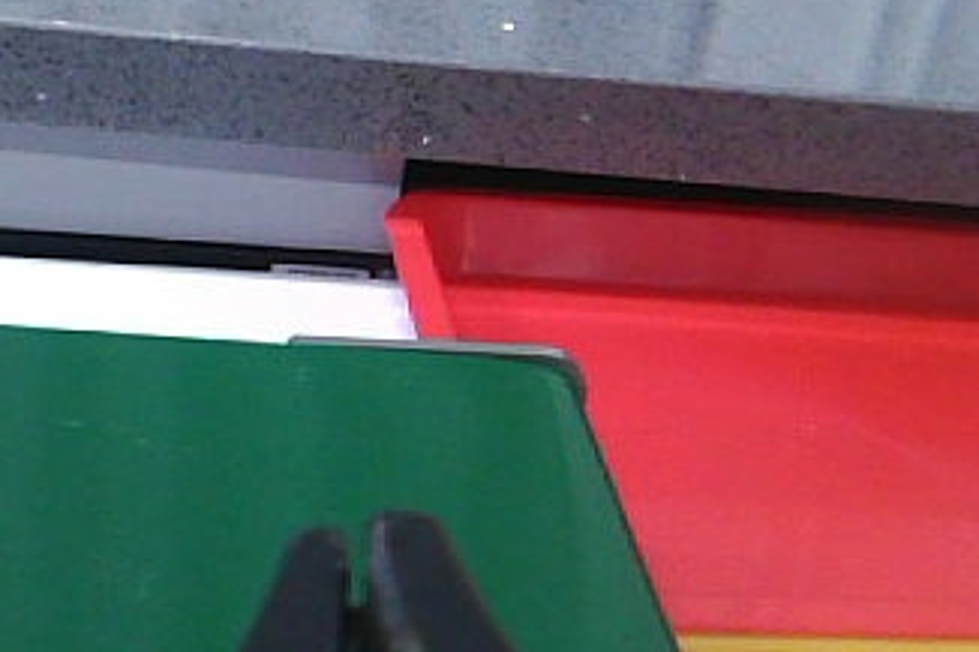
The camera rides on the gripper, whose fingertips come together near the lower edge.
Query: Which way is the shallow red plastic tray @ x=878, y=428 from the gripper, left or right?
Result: right
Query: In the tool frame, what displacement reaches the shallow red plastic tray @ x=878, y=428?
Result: right 6.9 inches, then down 6.7 inches, then forward 14.1 inches
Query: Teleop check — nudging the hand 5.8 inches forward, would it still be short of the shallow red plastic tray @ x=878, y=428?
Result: yes
